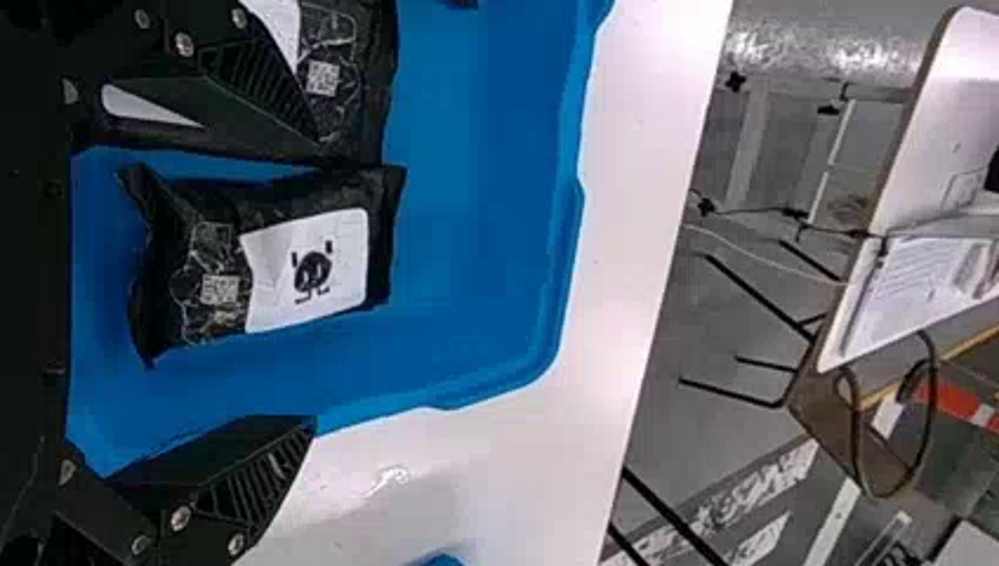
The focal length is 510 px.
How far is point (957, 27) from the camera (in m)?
0.715
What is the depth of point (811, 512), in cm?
398.7
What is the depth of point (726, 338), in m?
2.151
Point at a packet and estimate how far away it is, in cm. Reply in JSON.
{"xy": [267, 267], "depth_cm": 21.6}
